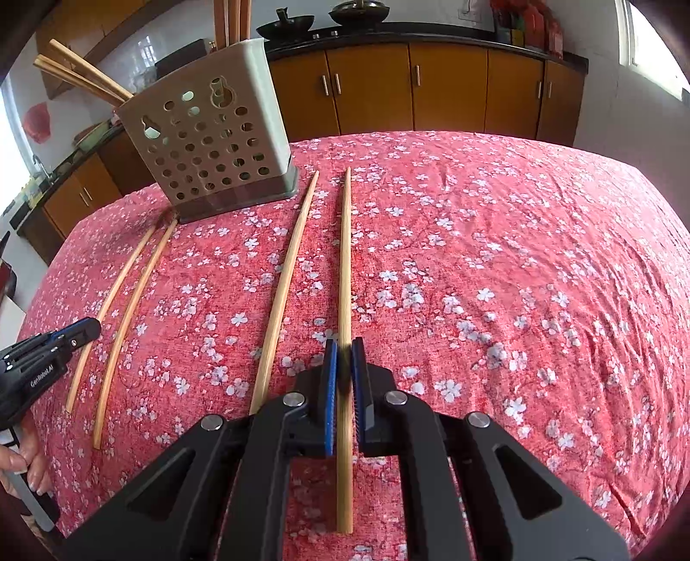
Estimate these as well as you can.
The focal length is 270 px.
So how much further back is pixel 352,124 than pixel 240,150, then, in inches? Leave out the unit. Answer: 38.3
Which one is closer to the lens, pixel 197,278 or pixel 387,360, in this image? Answer: pixel 387,360
Need the farther of the holder located at 215,137 and pixel 257,179 from the camera. Answer: pixel 257,179
What's the camera depth reading for pixel 224,288, in inches? Leave out the unit. Answer: 6.6
